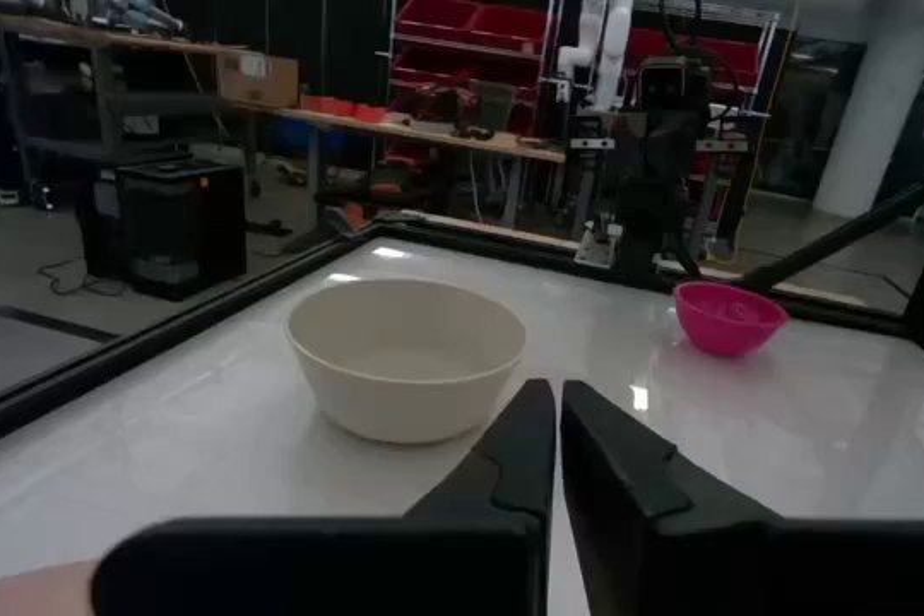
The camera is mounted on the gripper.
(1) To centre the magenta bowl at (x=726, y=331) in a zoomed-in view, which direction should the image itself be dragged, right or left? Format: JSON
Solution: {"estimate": "left"}
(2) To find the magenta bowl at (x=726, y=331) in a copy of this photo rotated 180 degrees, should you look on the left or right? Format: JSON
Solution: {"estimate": "left"}
